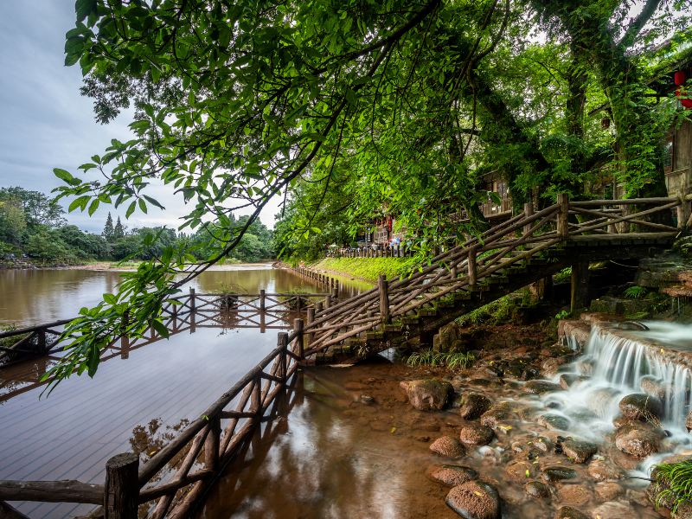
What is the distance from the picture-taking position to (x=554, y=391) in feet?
20.6

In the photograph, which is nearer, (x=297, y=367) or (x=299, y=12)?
(x=299, y=12)

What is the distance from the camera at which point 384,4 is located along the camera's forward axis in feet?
7.36

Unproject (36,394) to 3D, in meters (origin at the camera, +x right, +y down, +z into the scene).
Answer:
(-6.66, 2.91, 7.16)

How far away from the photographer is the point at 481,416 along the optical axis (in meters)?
5.68

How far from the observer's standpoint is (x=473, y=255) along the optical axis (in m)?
7.50

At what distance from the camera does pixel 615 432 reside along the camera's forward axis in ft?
15.7

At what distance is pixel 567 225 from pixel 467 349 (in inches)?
152

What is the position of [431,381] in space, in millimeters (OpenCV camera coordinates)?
(1642, 2359, 6410)

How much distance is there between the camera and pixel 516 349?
8.34 meters

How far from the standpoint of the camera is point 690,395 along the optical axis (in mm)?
4695

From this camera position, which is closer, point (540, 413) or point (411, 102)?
point (411, 102)

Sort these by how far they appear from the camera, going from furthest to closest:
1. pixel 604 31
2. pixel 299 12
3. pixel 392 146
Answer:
pixel 604 31, pixel 392 146, pixel 299 12

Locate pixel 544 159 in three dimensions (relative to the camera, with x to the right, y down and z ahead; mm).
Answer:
(5624, -2831, 9422)

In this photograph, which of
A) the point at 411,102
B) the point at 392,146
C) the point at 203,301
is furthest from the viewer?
the point at 203,301

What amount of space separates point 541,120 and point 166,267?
35.6 feet

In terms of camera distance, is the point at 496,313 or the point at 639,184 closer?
the point at 639,184

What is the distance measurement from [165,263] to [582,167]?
39.3 feet

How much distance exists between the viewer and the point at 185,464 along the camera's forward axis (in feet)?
12.4

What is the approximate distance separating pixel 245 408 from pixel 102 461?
88.1 inches

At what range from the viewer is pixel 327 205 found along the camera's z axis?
9.90m

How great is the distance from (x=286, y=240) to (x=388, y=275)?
17448mm

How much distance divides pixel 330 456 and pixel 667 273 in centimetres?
813
